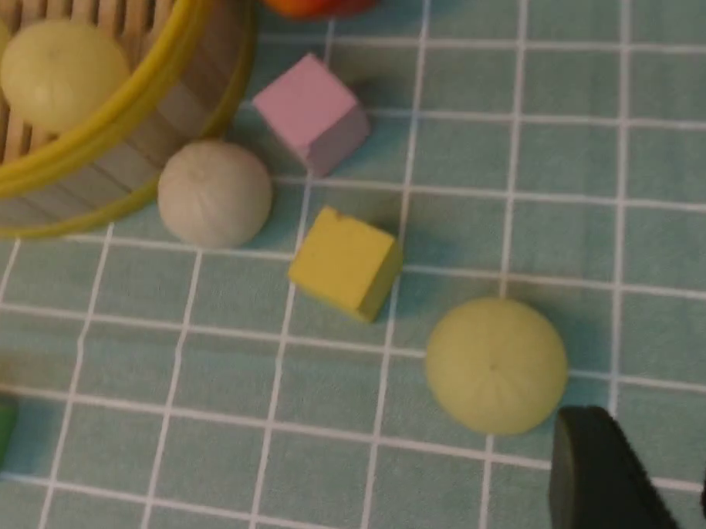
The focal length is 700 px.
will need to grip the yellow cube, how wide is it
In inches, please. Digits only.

1.7

